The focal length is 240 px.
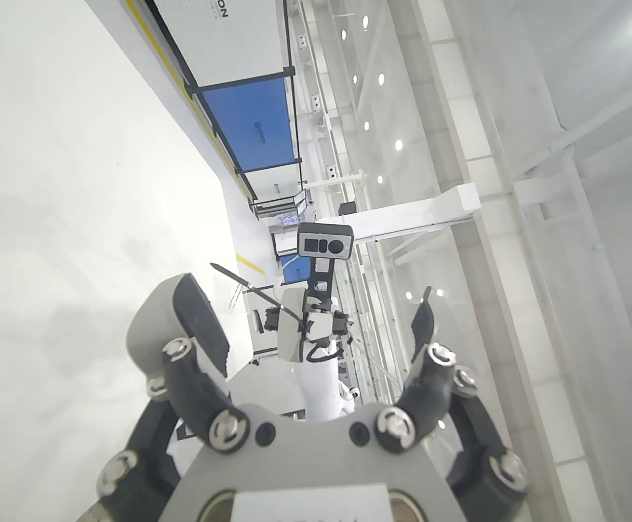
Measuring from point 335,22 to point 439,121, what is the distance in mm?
4194

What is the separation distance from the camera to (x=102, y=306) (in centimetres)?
23.7

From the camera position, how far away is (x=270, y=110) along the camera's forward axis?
2.359 m

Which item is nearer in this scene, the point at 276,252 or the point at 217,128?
the point at 217,128

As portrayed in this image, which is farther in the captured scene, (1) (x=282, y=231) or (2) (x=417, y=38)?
(1) (x=282, y=231)

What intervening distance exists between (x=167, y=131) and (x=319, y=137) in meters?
5.596

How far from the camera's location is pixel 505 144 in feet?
7.828

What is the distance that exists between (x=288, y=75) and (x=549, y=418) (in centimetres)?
416.5

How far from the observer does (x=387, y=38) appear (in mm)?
3735

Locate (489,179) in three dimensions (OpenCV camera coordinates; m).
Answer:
(1.995, -1.066, 2.477)

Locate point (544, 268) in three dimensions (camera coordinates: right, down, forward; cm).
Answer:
(237.3, -7.1, 222.1)

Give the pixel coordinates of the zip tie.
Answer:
(264, 295)

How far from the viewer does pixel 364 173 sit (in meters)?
5.202

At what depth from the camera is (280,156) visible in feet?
10.128

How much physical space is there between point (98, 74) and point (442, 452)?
18.681 feet

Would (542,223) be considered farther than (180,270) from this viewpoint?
Yes

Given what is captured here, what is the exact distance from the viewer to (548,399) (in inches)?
84.59

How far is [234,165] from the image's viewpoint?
3.041m
